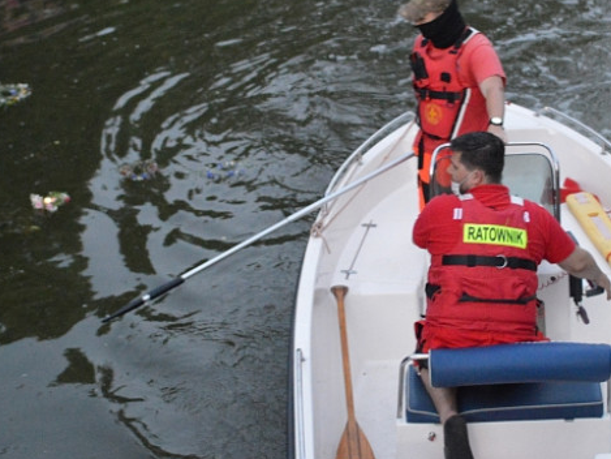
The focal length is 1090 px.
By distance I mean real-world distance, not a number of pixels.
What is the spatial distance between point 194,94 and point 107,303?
10.1ft

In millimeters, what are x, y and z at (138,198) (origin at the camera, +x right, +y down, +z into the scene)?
(-1221, -226, 8276)

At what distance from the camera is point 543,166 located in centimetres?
644

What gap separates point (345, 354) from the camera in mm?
5813

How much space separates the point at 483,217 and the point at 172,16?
7.24 meters

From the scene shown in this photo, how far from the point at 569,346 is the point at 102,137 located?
5.58m

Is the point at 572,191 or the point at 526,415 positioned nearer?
the point at 526,415

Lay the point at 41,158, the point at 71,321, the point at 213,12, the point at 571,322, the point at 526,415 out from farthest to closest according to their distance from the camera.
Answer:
the point at 213,12 > the point at 41,158 > the point at 71,321 > the point at 571,322 > the point at 526,415

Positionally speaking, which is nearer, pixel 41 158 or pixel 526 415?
pixel 526 415

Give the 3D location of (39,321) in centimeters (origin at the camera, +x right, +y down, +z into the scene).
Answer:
(-165, 58, 707)

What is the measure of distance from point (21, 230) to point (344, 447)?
3.71 metres

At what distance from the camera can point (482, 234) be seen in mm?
4681

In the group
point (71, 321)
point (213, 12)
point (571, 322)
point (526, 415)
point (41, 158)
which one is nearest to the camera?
point (526, 415)

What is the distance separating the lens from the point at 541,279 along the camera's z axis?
591 cm

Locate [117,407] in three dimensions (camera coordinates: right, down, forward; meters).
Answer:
(-1.04, 1.00, 6.27)

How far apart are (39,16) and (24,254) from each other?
183 inches

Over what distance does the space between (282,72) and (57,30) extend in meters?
2.60

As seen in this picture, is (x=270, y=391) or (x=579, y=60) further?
(x=579, y=60)

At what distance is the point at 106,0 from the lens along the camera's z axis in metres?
11.8

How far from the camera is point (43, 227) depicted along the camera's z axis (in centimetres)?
800

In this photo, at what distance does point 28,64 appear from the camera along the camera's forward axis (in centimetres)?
1055

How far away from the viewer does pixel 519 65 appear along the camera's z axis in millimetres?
9669

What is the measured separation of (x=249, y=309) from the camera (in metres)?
6.96
